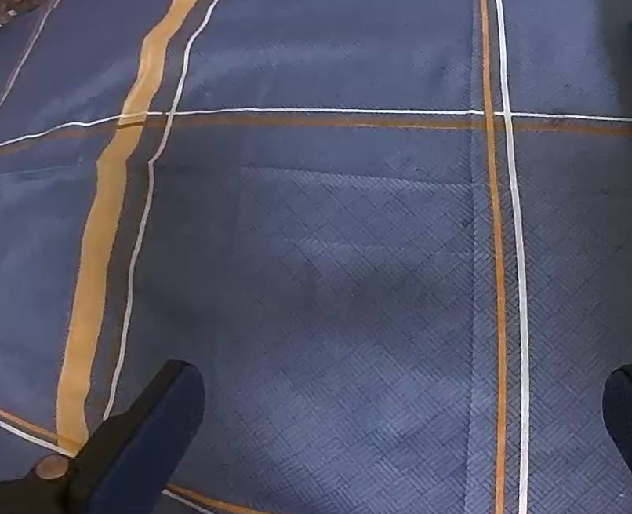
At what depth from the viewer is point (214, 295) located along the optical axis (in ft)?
0.77

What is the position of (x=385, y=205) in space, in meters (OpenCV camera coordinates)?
(0.033, -0.024, 0.226)

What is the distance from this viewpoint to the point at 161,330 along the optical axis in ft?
0.78

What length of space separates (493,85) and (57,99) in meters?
0.33

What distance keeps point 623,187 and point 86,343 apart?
0.967ft

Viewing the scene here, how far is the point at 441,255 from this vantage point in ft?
0.69

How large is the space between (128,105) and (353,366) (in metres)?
0.23

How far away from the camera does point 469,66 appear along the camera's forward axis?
0.24m

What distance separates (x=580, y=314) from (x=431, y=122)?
121 mm

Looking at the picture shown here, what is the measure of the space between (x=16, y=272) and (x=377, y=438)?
25.8cm

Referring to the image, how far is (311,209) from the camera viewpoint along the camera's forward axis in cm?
23.7

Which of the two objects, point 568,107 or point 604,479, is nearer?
point 604,479

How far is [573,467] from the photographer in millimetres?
162

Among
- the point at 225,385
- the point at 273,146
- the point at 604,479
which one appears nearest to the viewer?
the point at 604,479

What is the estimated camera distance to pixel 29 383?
25.3 centimetres

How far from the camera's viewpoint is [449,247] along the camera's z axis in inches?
8.28

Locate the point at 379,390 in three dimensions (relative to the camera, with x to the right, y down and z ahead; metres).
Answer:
(0.026, 0.057, 0.199)

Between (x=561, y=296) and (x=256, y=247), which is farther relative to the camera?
(x=256, y=247)

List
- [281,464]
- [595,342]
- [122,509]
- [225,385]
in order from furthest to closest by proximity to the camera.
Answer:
[225,385], [281,464], [595,342], [122,509]

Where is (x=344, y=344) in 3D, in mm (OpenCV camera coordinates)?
(12, 38, 209)

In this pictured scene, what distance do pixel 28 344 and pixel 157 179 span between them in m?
0.14

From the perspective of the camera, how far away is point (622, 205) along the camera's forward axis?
0.19 m

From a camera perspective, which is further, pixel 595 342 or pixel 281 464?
pixel 281 464
